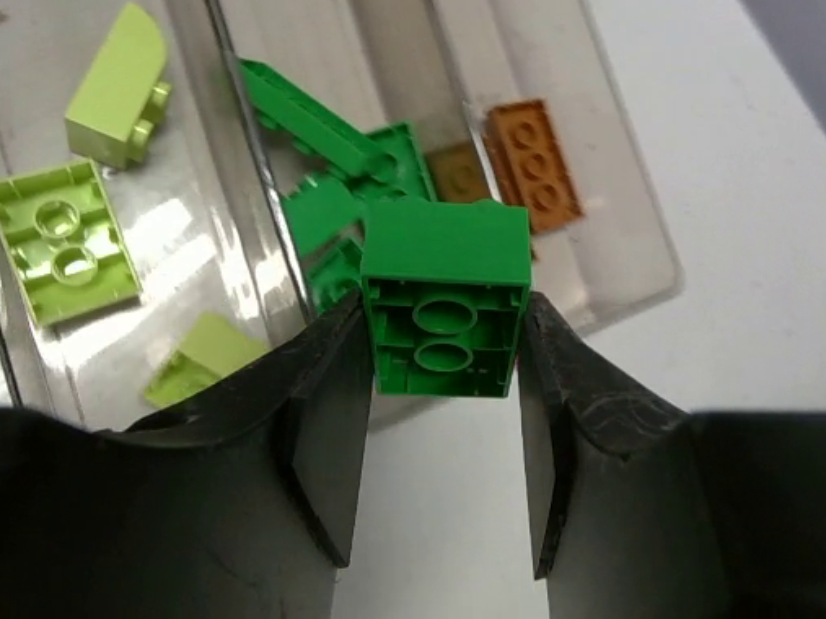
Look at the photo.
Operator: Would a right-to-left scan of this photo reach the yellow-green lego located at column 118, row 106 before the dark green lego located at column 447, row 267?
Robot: No.
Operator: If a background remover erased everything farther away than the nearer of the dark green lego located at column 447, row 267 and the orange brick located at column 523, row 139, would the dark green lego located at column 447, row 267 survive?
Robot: Yes.
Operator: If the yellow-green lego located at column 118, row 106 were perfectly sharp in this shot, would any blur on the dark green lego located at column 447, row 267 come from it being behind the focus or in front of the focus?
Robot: In front of the focus.
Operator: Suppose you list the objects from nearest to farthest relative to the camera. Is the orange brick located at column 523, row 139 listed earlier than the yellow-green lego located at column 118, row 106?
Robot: No.
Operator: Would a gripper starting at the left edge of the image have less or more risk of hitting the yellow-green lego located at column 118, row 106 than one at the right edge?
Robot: More.
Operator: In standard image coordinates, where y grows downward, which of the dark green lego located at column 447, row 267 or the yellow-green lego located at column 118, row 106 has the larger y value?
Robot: The dark green lego.
